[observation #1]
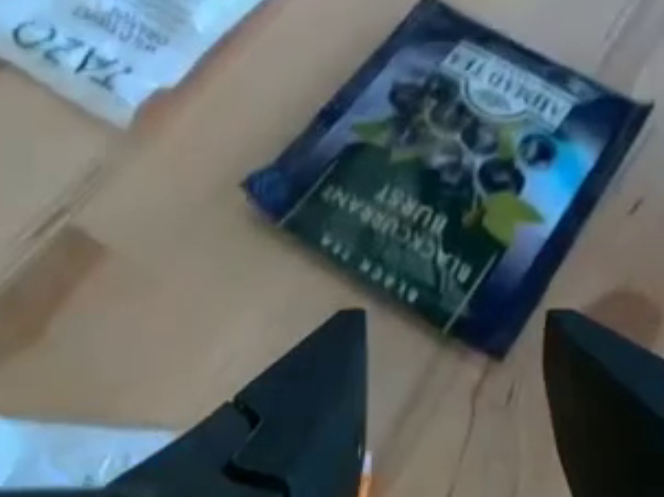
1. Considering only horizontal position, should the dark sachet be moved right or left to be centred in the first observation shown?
left
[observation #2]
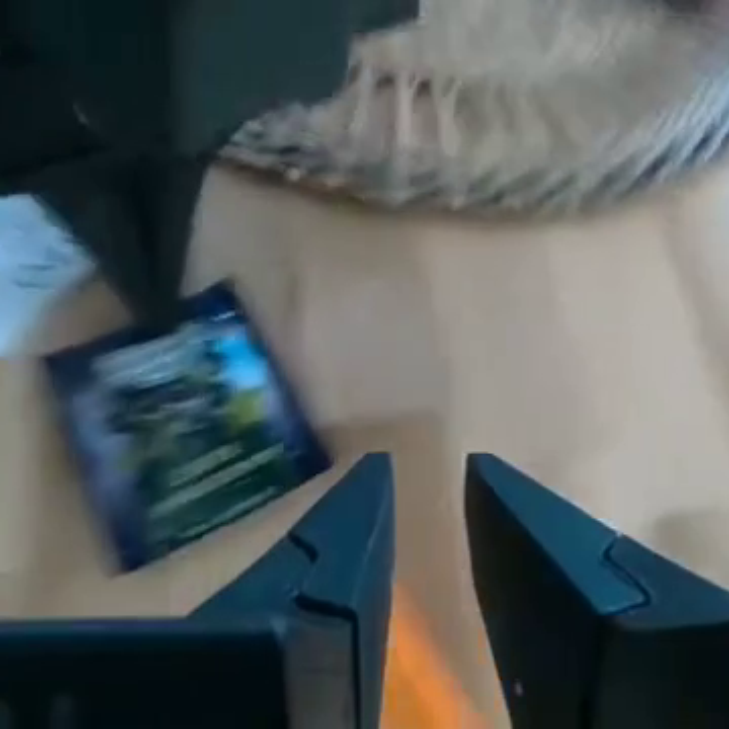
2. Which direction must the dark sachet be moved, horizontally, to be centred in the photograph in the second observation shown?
right
